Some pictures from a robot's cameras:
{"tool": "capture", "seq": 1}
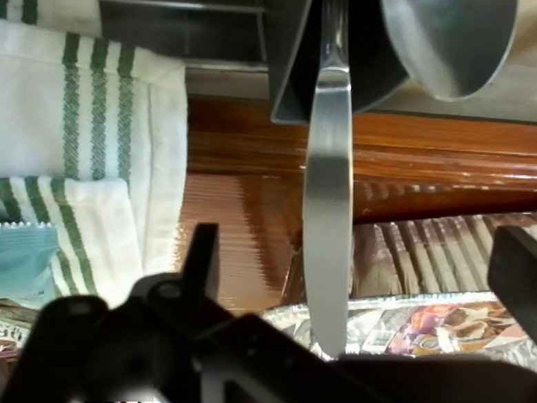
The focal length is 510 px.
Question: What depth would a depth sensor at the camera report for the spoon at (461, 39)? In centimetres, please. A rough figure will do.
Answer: 15

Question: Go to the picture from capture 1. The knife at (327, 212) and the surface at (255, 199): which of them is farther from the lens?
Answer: surface at (255, 199)

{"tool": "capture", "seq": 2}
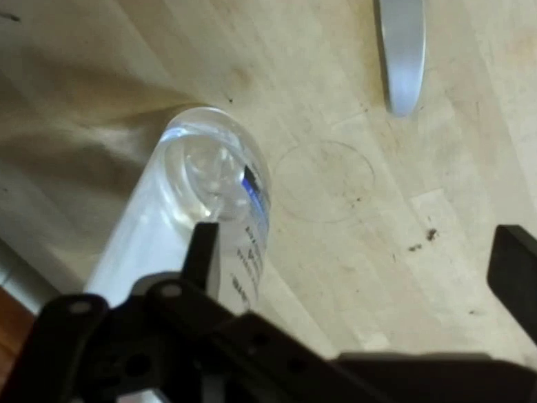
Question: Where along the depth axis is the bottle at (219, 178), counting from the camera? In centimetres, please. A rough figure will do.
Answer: 31

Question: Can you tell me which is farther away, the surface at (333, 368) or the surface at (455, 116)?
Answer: surface at (455, 116)

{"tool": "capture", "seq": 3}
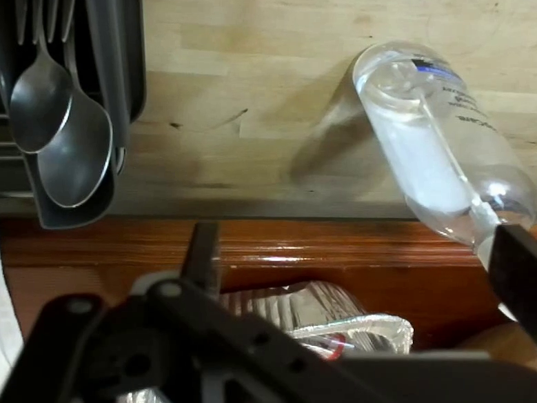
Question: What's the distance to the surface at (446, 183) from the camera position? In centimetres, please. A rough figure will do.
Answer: 37

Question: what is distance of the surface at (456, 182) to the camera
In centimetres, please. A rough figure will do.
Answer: 37

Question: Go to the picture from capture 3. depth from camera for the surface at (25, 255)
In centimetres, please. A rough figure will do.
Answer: 37

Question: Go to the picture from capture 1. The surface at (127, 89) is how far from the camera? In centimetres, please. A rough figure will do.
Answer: 22

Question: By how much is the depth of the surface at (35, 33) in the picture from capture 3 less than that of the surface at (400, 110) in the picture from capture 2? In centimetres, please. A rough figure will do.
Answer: 4

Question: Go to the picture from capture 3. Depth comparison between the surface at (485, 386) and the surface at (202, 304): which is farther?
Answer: surface at (202, 304)

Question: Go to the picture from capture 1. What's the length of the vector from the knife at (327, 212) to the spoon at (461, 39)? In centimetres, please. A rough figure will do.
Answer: 9

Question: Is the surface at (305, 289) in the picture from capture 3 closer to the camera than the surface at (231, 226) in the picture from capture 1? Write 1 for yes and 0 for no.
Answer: 0

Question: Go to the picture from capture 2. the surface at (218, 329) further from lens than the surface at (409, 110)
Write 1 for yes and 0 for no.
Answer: 0

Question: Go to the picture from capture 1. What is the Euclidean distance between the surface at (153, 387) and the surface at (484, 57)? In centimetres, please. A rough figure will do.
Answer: 13

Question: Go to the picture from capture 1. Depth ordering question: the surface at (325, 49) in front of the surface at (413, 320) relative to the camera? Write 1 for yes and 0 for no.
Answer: 1

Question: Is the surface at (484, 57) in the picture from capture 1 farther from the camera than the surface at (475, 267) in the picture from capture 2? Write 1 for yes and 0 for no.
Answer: 0

